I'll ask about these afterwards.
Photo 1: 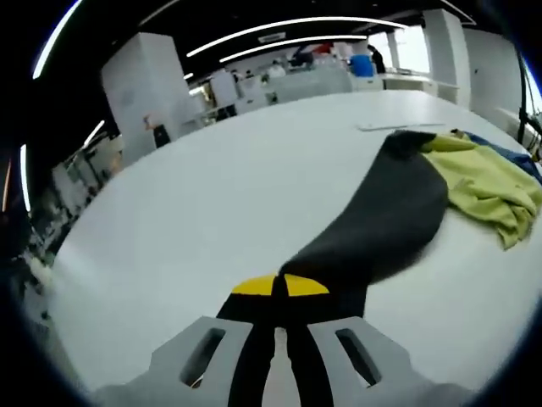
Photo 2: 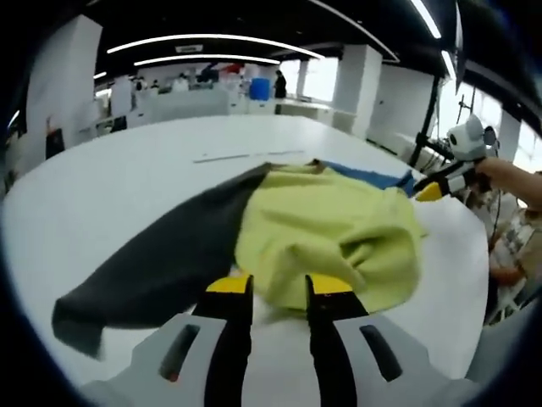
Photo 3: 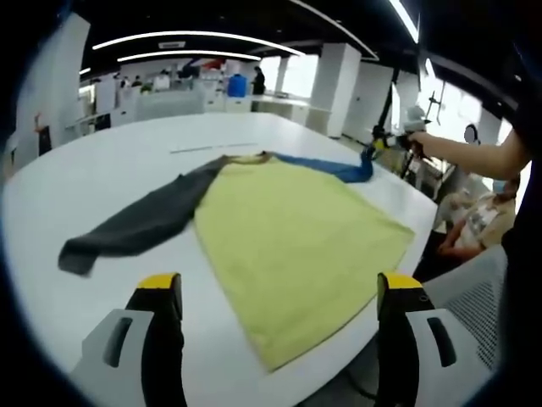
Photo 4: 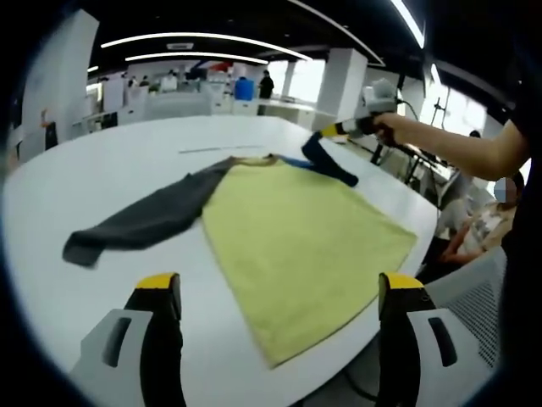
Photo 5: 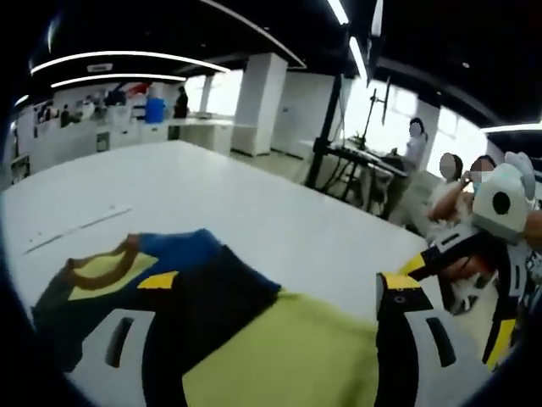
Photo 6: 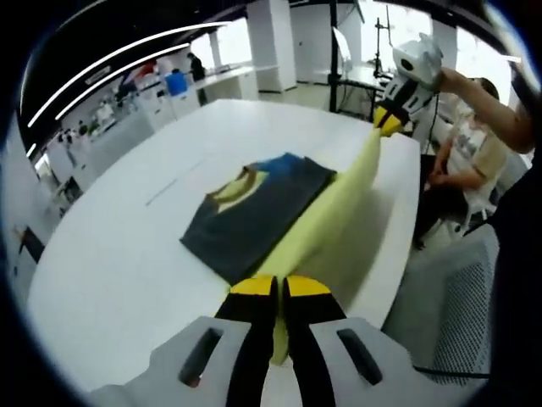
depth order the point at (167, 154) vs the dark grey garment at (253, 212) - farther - the point at (167, 154)
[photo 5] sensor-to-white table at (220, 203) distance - 347 mm
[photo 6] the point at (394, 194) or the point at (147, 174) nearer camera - the point at (394, 194)
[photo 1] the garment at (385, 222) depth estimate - 139 mm
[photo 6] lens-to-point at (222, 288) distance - 250 mm
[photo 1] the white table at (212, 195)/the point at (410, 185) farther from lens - the white table at (212, 195)
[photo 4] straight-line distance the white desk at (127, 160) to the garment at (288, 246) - 484 mm
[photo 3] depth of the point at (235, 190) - 327 mm
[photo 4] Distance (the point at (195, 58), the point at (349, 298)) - 7064 mm
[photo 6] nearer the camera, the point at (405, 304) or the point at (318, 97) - the point at (405, 304)
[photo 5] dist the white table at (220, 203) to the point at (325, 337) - 295 mm
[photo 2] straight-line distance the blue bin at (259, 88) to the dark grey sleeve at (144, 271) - 2658 mm
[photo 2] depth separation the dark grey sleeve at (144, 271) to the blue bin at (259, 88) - 2083 mm
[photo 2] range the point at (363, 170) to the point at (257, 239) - 343 mm
